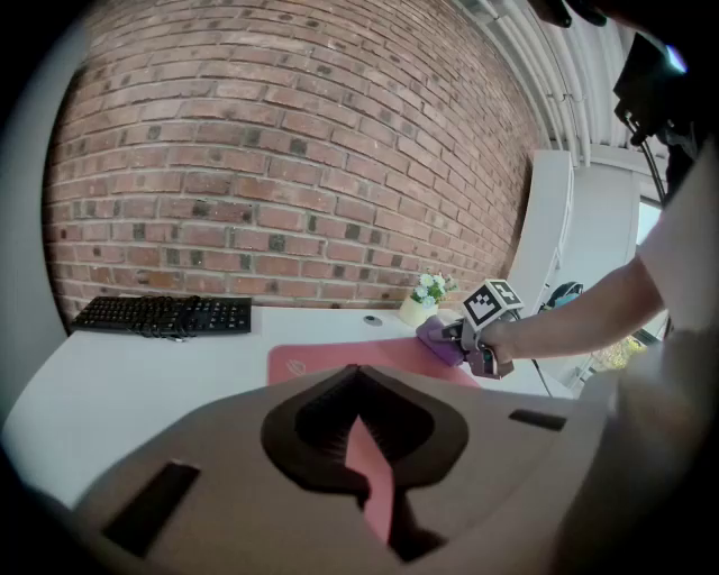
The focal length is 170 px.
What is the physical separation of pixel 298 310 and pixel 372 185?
15.55 inches

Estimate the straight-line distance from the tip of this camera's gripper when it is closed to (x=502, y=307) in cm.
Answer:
23.5

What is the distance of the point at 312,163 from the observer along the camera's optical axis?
13.53 inches

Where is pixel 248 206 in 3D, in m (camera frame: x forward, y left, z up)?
(0.324, 0.243, 0.176)

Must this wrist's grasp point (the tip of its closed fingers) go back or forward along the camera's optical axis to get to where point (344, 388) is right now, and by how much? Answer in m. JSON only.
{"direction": "back", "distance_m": 0.021}

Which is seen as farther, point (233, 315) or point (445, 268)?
point (445, 268)

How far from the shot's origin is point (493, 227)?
29.63 inches

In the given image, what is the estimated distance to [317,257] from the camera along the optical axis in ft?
1.444

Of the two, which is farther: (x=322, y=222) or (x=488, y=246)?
(x=488, y=246)

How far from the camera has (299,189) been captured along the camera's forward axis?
1.167 feet

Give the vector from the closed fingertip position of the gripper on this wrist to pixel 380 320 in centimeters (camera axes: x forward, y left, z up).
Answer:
(38.7, -6.2, -5.6)

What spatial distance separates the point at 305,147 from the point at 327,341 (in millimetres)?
445

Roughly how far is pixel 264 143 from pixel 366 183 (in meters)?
0.269

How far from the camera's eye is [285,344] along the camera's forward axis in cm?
30.6

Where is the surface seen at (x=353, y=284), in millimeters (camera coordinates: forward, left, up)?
(519, 11, -2)

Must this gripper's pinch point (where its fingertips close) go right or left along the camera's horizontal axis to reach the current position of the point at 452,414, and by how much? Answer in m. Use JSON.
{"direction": "right", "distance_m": 0.028}

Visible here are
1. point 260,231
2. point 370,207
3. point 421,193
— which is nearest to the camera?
point 260,231

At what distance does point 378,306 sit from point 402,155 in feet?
1.617

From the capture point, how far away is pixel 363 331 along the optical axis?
420mm

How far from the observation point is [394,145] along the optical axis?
39.8 centimetres

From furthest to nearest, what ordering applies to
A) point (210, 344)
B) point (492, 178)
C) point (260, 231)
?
point (492, 178) → point (260, 231) → point (210, 344)

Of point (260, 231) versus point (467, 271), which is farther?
point (467, 271)

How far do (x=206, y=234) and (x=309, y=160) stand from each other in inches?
11.58

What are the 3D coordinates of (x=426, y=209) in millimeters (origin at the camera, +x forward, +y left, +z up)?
(526, -237, 255)

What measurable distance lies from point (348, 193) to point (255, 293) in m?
0.356

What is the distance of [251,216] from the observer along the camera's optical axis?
1.097 ft

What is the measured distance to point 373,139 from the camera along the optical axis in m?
0.371
